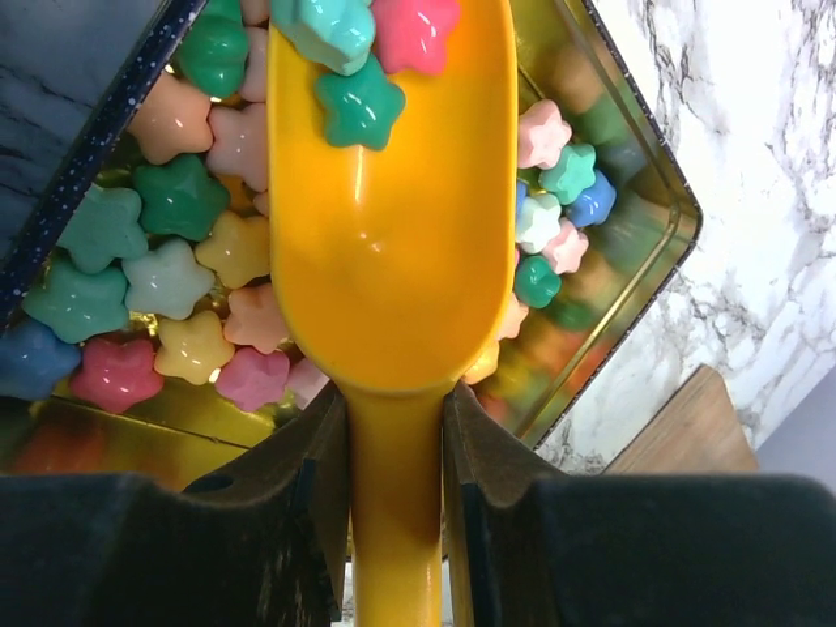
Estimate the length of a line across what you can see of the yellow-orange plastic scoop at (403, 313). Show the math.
Physical size ≈ 5.4 cm
Edges: (284, 313), (502, 313)
Size in the image = 502 - 284 = 218 px
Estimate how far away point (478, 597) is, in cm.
6.3
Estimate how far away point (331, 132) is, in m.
0.137
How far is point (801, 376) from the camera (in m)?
0.471
